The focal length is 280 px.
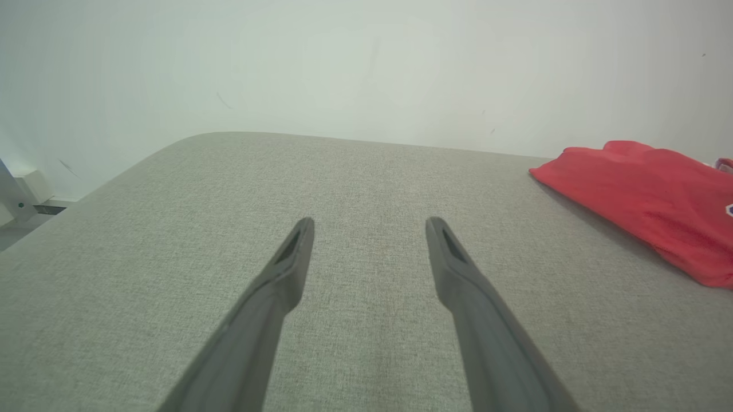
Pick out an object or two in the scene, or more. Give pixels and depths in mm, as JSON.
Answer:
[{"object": "garment", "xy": [647, 200], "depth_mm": 245}]

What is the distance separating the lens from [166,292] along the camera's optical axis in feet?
0.661

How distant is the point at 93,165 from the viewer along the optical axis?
664 mm

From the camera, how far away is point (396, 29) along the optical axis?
50.4cm

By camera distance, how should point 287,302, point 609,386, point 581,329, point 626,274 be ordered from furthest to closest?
point 626,274 > point 581,329 > point 609,386 > point 287,302

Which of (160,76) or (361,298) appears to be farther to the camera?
(160,76)

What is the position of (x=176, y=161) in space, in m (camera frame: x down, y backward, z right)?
(-0.080, -0.375, -0.262)

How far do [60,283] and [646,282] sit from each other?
0.485 m

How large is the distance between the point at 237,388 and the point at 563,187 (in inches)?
14.73

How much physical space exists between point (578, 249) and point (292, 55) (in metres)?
0.563

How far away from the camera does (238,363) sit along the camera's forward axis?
58 mm

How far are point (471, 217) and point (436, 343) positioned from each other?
144 mm

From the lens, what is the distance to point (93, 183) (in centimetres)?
69.1

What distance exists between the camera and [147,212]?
0.273 meters

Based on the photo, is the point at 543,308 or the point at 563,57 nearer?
the point at 543,308

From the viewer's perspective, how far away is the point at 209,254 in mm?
231

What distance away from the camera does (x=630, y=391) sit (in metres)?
0.165

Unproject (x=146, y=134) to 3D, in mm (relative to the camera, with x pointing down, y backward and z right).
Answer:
(-194, -619, -505)
